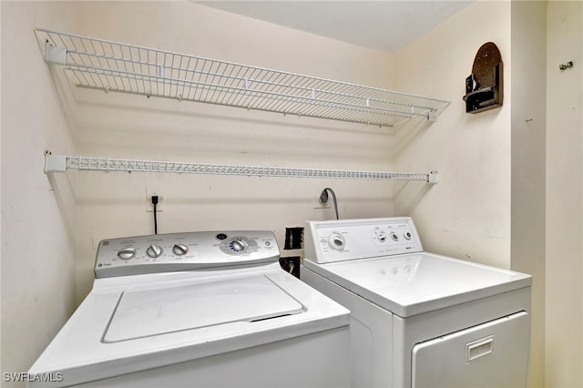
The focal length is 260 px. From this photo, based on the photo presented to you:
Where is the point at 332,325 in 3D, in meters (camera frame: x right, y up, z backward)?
(0.11, -0.36, -0.72)

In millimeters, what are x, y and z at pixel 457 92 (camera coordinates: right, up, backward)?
(927, 566, -1457)

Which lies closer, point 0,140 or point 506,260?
point 0,140

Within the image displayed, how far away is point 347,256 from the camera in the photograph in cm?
137

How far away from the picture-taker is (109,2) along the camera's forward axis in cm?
123

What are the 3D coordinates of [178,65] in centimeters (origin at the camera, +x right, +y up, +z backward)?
(-58, 66, -133)

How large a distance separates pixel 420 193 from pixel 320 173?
79 cm

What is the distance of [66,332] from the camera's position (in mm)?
630

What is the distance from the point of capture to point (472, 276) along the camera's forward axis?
1.09 metres

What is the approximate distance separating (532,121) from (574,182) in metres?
0.34

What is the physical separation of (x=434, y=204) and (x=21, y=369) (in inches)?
73.2

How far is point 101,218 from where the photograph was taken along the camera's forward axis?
121cm

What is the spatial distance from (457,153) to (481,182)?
8.5 inches

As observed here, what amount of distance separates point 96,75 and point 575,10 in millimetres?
2228

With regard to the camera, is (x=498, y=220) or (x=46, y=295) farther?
(x=498, y=220)

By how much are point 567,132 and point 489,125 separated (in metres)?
0.34

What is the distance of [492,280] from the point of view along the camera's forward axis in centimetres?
102

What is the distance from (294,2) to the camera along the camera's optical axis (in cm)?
139

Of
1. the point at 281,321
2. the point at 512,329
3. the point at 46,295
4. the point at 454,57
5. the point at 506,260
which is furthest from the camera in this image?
the point at 454,57

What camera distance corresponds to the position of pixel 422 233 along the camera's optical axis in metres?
1.68

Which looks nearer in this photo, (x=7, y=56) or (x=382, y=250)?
(x=7, y=56)

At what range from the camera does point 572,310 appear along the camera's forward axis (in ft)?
4.03

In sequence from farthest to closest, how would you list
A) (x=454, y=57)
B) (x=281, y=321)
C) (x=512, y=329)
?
(x=454, y=57)
(x=512, y=329)
(x=281, y=321)
